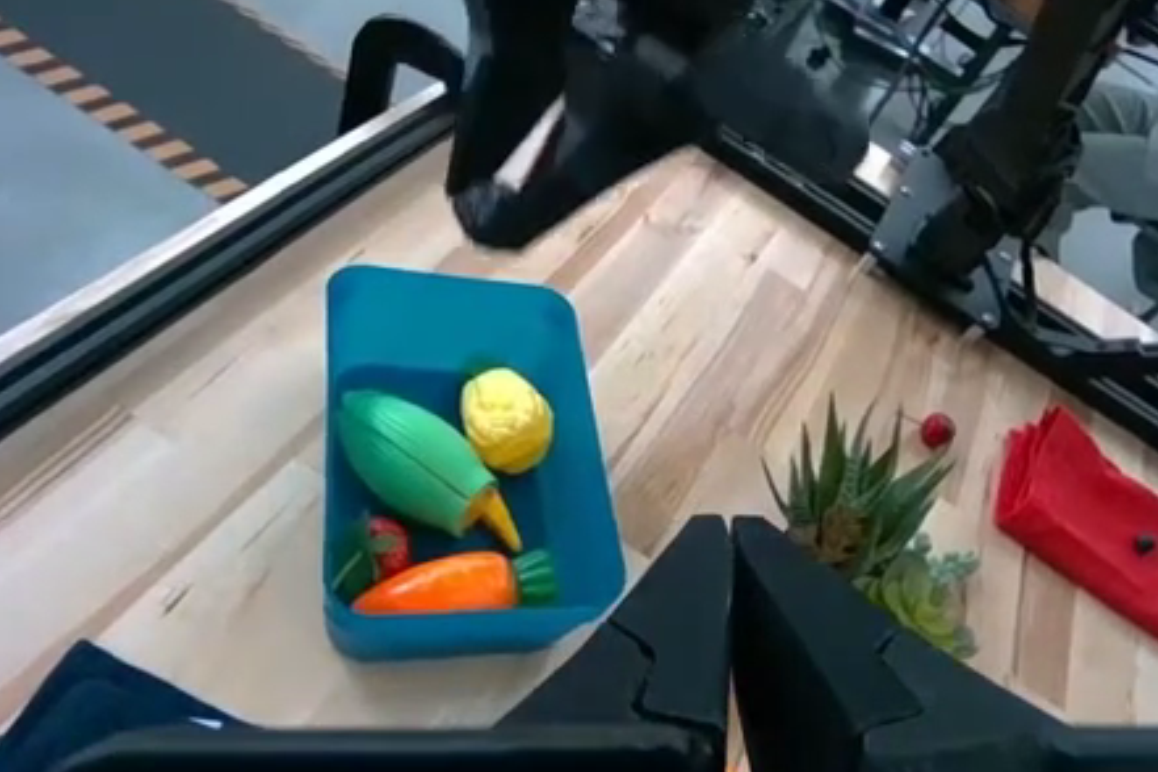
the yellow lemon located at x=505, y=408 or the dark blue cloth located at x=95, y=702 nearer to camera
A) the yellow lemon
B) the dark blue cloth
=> B) the dark blue cloth
